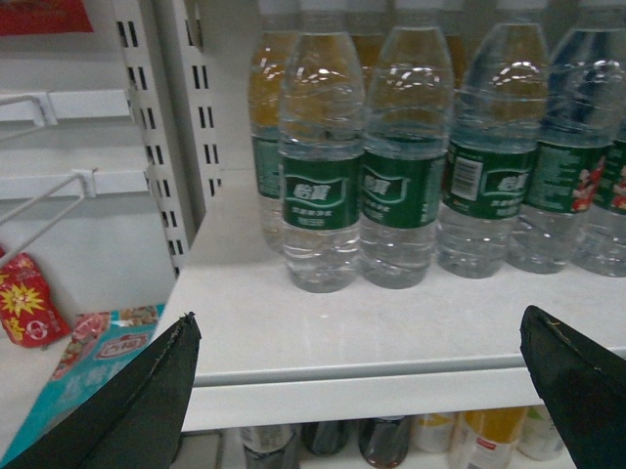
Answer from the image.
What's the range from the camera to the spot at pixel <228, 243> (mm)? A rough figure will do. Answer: The depth is 415 millimeters.
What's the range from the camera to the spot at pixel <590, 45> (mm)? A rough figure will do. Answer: The depth is 275 millimeters.
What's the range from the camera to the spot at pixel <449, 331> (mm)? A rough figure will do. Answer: The depth is 294 millimeters.
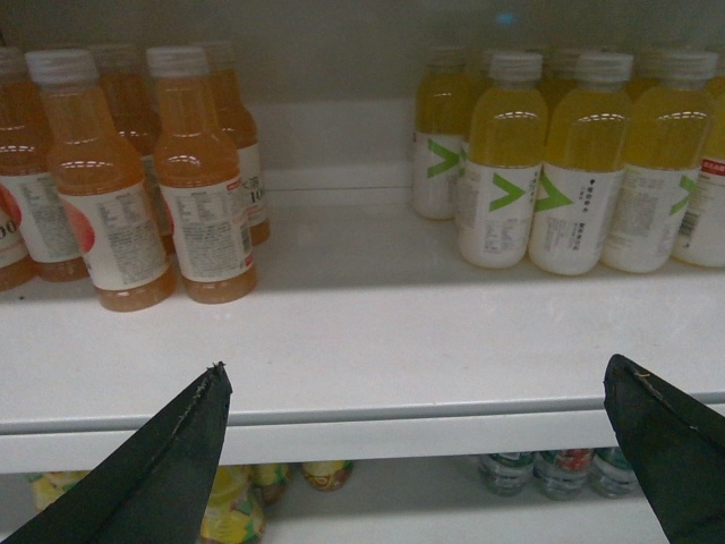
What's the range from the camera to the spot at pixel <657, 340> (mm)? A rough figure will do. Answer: The depth is 351 millimeters.
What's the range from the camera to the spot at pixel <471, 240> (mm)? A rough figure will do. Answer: The depth is 434 millimeters.
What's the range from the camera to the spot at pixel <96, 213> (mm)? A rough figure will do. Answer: The depth is 335 millimeters.
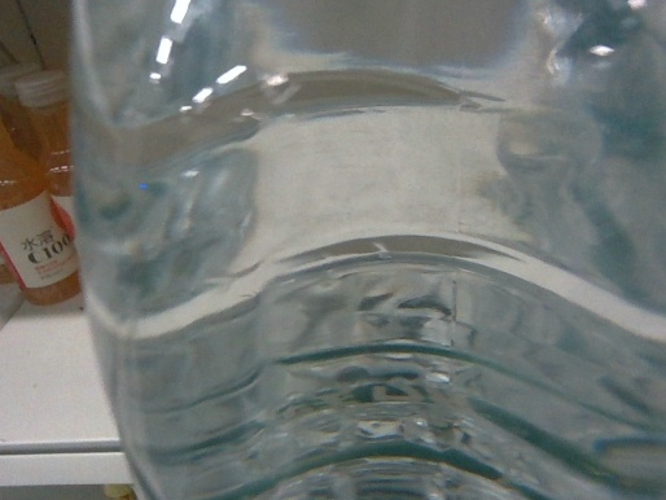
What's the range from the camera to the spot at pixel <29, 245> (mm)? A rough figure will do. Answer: The depth is 456 millimeters.
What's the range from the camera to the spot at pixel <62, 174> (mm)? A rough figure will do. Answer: The depth is 437 millimeters.
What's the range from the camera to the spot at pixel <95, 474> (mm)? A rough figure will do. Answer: The depth is 360 millimeters.
